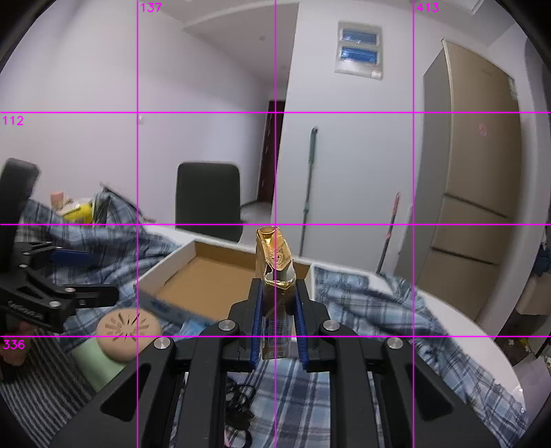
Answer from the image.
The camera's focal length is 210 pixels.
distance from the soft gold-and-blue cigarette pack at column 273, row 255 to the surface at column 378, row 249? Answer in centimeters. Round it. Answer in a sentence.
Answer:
The real-world distance between the soft gold-and-blue cigarette pack at column 273, row 255 and the surface at column 378, row 249 is approximately 142 centimetres.
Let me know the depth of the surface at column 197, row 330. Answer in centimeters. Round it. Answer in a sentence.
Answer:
Along the camera's viewing axis, the surface at column 197, row 330 is 21 centimetres out.
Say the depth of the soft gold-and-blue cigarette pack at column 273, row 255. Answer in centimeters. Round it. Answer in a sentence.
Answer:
The estimated depth of the soft gold-and-blue cigarette pack at column 273, row 255 from the camera is 12 centimetres.
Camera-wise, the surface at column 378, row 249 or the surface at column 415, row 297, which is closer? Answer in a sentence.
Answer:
Measured from the camera, the closer of the surface at column 378, row 249 and the surface at column 415, row 297 is the surface at column 415, row 297.
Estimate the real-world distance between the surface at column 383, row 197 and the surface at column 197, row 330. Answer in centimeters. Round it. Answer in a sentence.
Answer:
The segment joining the surface at column 383, row 197 and the surface at column 197, row 330 has a length of 134 centimetres.
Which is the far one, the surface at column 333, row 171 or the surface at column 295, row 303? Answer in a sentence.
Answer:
Of the surface at column 333, row 171 and the surface at column 295, row 303, the more distant from the viewpoint is the surface at column 333, row 171.
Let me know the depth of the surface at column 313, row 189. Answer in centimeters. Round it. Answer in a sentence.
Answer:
The scene depth at the surface at column 313, row 189 is 138 centimetres.
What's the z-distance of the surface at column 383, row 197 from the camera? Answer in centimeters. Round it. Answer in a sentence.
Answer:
The surface at column 383, row 197 lies at roughly 123 centimetres from the camera.
